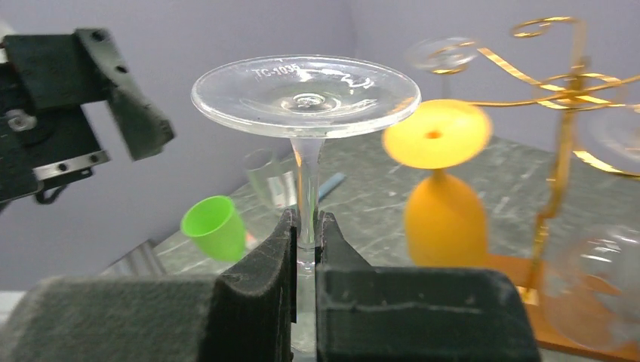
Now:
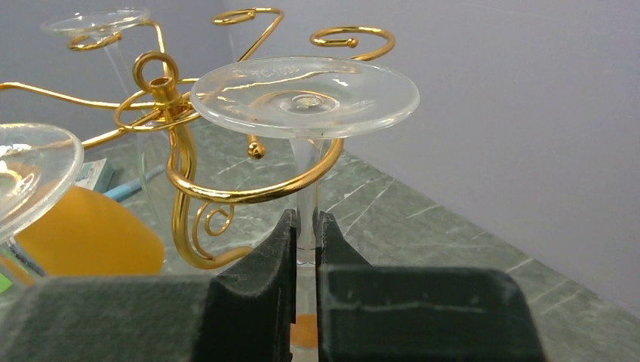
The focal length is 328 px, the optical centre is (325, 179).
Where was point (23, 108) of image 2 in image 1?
[221, 137]
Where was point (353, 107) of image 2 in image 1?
moved
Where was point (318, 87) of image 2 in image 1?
moved
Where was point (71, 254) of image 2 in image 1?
[472, 220]
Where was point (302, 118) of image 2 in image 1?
moved
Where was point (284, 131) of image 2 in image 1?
moved
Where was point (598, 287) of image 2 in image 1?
out of view
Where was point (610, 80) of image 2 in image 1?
out of view
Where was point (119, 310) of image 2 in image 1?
on the gripper
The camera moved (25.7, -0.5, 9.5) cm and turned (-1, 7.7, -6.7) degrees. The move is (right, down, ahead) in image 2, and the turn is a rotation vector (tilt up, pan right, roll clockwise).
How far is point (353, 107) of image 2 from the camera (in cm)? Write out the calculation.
Match in image 1: it moved, so can't triangulate
Estimated depth ≈ 10.4 cm
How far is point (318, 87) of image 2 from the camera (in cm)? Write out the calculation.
Match in image 1: it moved, so can't triangulate
Estimated depth ≈ 11.6 cm
